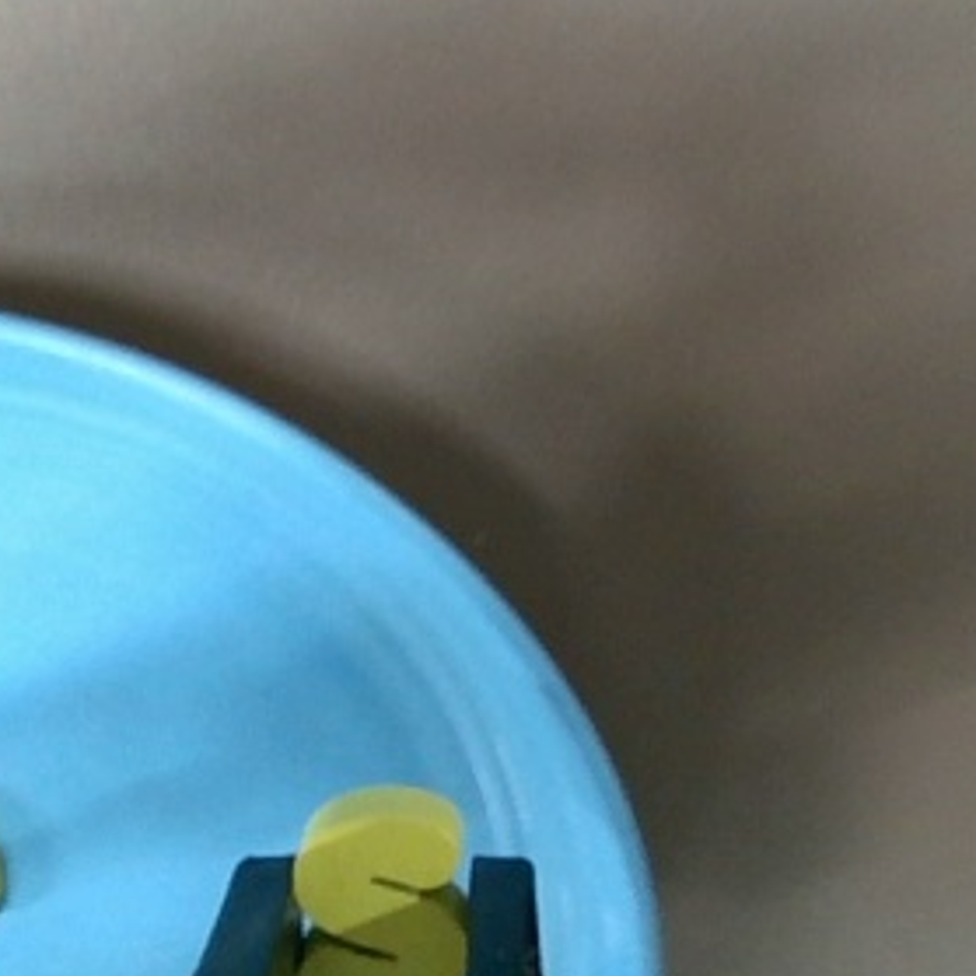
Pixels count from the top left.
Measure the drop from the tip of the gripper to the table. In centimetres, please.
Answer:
Approx. 3.4 cm
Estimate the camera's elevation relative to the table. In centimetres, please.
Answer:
Approx. 16.7 cm
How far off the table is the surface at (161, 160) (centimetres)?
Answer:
Approx. 0.0 cm
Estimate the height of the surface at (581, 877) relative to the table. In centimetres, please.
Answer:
Approx. 1.5 cm
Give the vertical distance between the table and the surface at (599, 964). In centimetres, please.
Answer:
Approx. 1.7 cm
